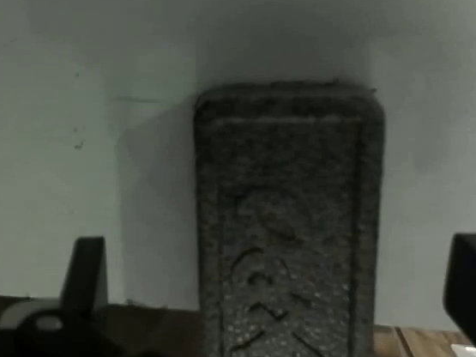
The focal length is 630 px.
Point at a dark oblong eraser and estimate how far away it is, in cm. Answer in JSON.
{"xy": [288, 136], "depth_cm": 16.4}
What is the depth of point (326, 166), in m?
0.164
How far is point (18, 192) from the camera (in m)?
0.215
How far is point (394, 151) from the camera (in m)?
0.190
